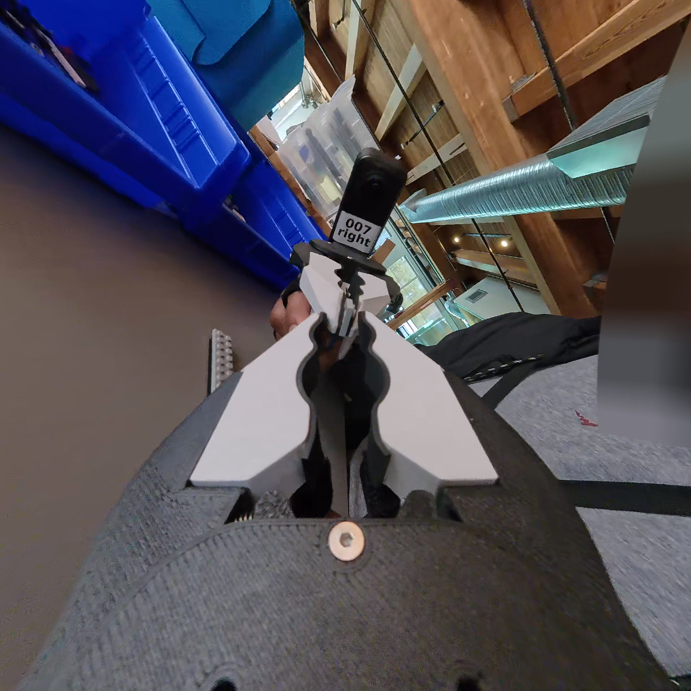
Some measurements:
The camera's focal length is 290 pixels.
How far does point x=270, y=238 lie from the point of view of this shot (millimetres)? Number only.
501
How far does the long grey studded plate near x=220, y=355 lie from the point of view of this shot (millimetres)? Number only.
212
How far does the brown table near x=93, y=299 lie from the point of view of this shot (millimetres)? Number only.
157
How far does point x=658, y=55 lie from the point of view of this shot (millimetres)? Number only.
2031
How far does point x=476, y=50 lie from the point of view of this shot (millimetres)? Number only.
2895
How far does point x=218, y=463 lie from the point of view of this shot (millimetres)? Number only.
67
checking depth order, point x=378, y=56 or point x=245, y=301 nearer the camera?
point x=245, y=301
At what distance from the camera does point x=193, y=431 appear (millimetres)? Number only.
75
